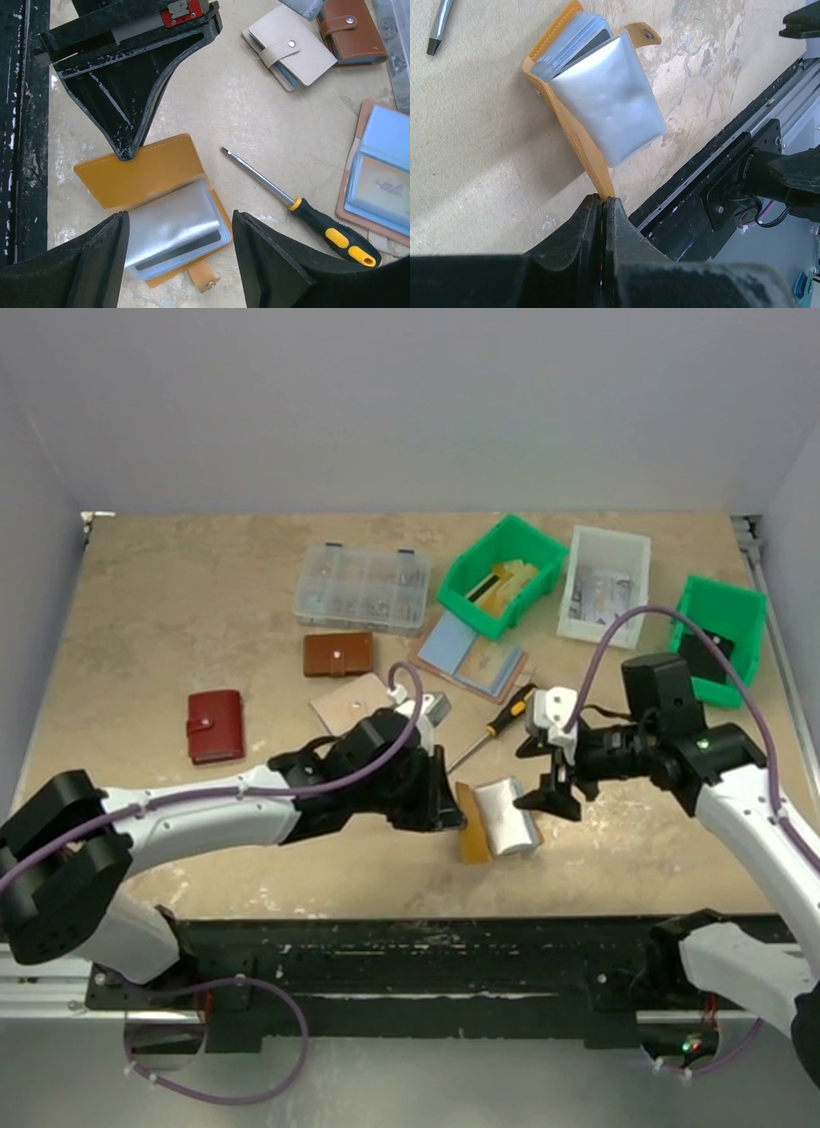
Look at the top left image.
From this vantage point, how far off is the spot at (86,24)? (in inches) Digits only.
5.4
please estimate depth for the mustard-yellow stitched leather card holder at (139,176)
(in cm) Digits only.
23.3
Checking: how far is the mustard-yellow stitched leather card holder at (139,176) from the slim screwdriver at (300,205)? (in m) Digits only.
0.174
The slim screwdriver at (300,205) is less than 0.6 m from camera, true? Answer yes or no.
Yes
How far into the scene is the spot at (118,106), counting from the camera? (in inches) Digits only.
7.2
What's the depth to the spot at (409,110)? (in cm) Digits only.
36.8
